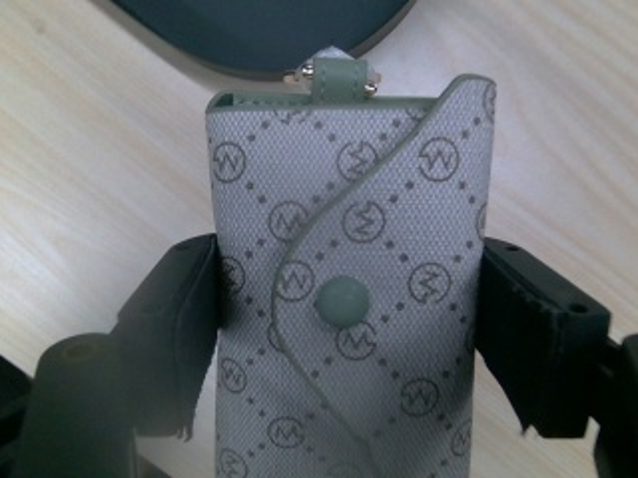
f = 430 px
Query: What's the camera's distance to the round snap button? Tell me briefly. (Use absent if it's out of view.)
Result: About 8.2 cm from the camera.
Query: Is the grey key pouch near (349, 230) more than 20 cm from where the picture was taken? Answer yes or no. (Use absent if it's out of view.)
Result: No.
Query: Between the spot at (635, 329) and the spot at (106, 345), how far is it? Tell me briefly.
Result: Best guess: 24.3 cm.
Query: How far away does the spot at (186, 379) sit from the point where this was shot? Tell me briefly.
Result: Around 7.2 cm.
